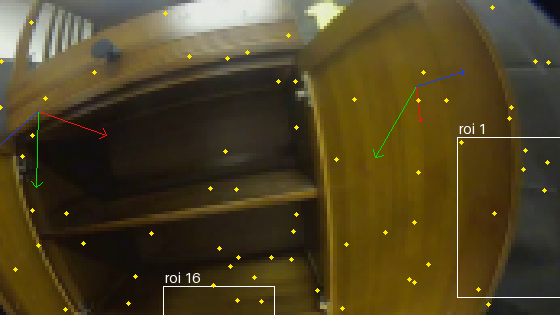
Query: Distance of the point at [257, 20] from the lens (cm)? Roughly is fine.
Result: 34
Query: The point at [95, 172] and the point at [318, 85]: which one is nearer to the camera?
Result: point at [318, 85]
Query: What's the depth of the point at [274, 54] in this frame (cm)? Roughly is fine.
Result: 34
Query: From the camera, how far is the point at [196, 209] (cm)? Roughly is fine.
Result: 36
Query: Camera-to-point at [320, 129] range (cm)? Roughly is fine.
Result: 35
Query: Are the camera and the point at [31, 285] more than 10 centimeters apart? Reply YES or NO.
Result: YES
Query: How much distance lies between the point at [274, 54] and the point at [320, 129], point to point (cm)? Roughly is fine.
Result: 14
